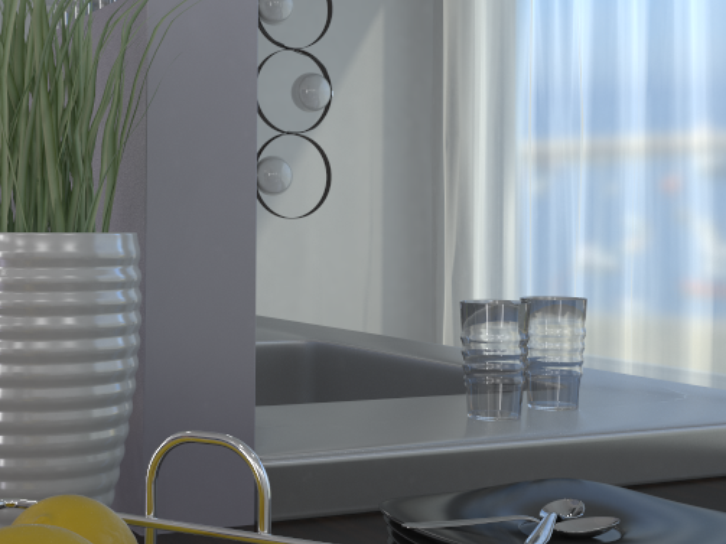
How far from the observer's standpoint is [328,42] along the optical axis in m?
5.91

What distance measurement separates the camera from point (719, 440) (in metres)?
1.34

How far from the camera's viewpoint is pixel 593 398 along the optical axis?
58.8 inches

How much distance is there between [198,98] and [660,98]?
3920mm

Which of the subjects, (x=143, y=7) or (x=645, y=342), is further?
(x=645, y=342)

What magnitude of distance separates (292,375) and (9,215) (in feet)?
4.41

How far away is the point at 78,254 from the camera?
869 mm

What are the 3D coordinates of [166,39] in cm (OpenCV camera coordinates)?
(-16, -19, 103)

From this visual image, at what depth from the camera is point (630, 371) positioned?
4.94 meters

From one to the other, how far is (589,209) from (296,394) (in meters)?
3.02

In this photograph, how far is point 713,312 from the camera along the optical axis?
450 centimetres

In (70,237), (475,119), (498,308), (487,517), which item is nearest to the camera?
(70,237)

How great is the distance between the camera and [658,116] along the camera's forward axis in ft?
15.6

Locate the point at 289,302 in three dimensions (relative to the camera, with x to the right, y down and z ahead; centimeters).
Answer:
(-34, 14, 586)

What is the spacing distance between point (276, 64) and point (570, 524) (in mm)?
5004

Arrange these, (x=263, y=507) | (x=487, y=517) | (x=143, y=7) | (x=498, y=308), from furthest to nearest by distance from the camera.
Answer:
(x=498, y=308) > (x=143, y=7) > (x=487, y=517) > (x=263, y=507)

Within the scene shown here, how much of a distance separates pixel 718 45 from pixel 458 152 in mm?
1621

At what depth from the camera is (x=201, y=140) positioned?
105 centimetres

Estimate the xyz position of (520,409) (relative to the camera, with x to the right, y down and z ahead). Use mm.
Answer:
(158, 138, 1323)

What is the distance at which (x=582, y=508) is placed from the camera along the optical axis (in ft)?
3.17

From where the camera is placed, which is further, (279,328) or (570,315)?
(279,328)

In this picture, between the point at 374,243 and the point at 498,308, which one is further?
the point at 374,243

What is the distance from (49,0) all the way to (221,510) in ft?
2.03
